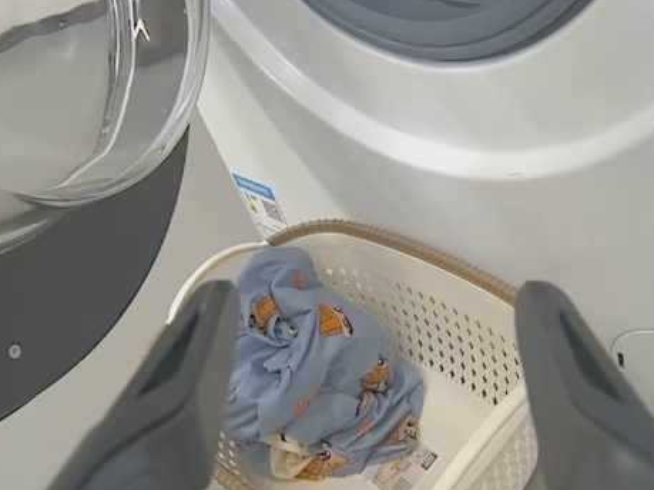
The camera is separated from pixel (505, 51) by 39.8 cm.
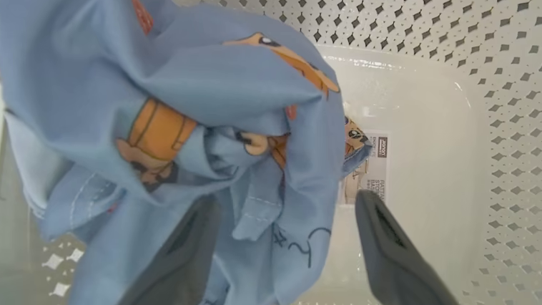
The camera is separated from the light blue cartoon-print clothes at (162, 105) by 10.0 cm.
